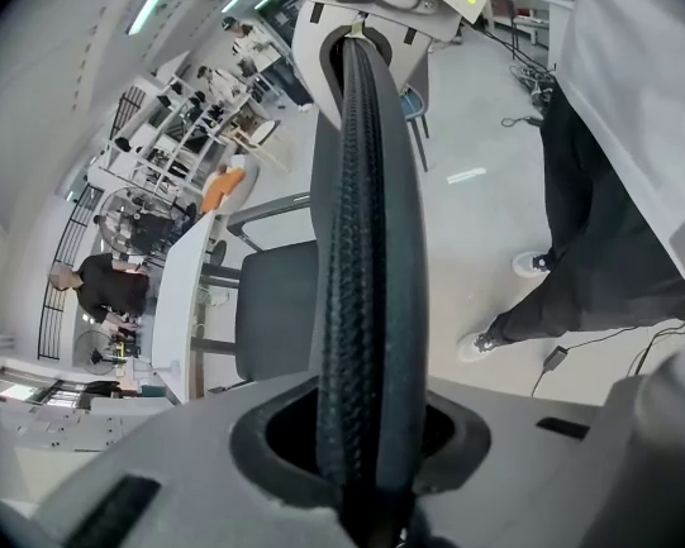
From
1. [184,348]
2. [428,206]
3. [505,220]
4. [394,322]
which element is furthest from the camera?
[428,206]

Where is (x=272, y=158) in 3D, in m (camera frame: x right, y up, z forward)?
(-0.683, 1.114, 1.644)

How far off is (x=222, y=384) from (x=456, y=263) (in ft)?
7.127

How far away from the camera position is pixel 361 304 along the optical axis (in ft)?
0.225

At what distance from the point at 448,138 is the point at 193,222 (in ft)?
9.666

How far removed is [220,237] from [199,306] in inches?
36.52

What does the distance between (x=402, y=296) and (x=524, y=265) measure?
103.8 centimetres

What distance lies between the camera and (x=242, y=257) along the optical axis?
184.3 cm

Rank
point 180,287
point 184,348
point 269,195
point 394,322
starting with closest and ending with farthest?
point 394,322, point 184,348, point 180,287, point 269,195

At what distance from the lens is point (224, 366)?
157.5 centimetres

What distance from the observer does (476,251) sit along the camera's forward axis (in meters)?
0.807

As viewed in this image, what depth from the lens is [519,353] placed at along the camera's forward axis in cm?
60.3

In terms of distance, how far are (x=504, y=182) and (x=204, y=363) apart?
305.3 centimetres

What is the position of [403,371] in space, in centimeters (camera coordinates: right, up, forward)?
(2.3, -3.7, 6.6)

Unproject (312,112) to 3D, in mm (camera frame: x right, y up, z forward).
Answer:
(-427, 2148, 2081)

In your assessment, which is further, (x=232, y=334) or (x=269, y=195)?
(x=269, y=195)

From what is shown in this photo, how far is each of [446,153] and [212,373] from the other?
9.237 feet

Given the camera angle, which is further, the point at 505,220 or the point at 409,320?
the point at 505,220

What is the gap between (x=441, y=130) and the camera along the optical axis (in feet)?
3.479

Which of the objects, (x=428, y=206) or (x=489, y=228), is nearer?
(x=489, y=228)

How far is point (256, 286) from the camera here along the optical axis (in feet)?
2.270

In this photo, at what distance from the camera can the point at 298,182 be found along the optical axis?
1.686 metres

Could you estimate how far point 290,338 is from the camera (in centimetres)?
57.6
